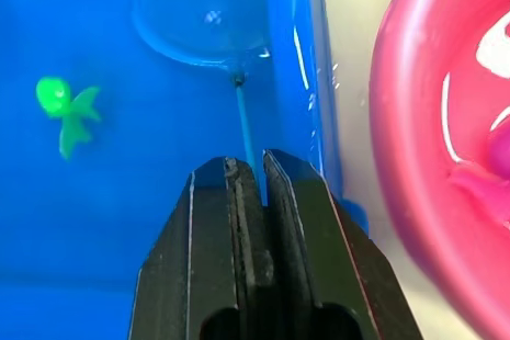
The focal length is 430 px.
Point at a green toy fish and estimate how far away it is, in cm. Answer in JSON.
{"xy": [54, 94], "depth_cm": 19.0}
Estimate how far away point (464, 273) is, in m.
0.07
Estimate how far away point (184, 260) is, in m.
0.06
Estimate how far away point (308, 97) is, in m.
0.10
